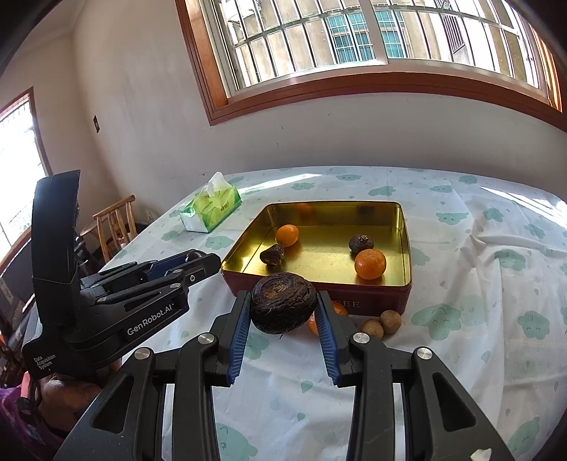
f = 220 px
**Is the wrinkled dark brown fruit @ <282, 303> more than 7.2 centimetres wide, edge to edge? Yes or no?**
no

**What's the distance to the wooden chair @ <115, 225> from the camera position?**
around 1094 millimetres

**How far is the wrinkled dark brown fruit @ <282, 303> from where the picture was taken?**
around 105 millimetres

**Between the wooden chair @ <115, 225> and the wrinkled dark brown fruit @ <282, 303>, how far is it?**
around 1461 millimetres

